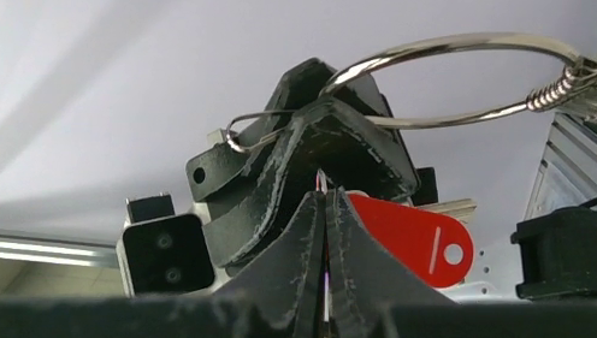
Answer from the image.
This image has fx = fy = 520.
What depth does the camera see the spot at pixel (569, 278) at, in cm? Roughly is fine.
40 cm

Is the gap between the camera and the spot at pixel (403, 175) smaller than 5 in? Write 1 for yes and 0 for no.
0

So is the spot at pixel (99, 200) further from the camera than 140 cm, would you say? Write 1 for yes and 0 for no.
0

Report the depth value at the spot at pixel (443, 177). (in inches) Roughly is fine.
29 in

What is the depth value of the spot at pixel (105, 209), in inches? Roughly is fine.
32 in

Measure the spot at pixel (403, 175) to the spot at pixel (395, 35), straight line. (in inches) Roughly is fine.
19 in

